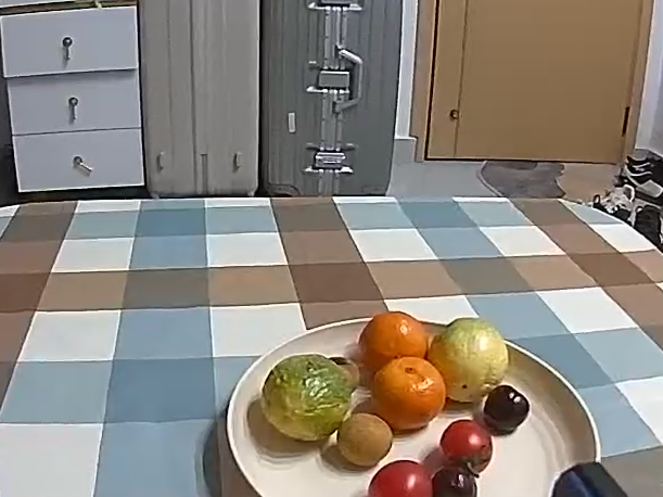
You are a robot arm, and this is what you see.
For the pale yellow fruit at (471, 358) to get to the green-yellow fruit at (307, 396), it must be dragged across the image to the left.
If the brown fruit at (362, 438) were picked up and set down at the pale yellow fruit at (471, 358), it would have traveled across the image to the right.
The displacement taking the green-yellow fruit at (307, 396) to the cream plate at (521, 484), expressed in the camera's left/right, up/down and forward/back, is 12.6 cm right, 5.4 cm down and 1.6 cm back.
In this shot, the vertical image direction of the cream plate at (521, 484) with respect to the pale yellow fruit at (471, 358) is down.
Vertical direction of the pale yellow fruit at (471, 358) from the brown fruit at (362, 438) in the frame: up
